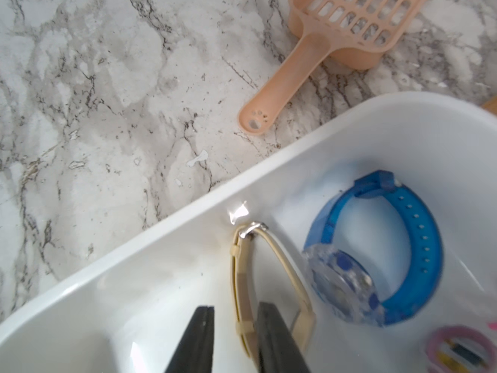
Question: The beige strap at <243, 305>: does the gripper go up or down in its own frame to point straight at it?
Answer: Move down.

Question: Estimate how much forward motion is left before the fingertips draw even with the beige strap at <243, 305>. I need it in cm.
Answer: I'd say 2.9 cm.

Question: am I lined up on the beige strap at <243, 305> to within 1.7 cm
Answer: nope

